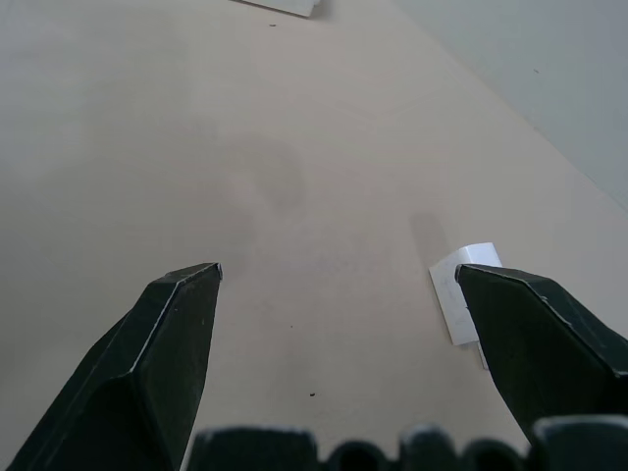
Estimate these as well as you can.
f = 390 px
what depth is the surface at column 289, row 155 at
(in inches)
9.2
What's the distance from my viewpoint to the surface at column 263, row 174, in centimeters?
22.2
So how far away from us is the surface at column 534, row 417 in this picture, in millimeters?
73
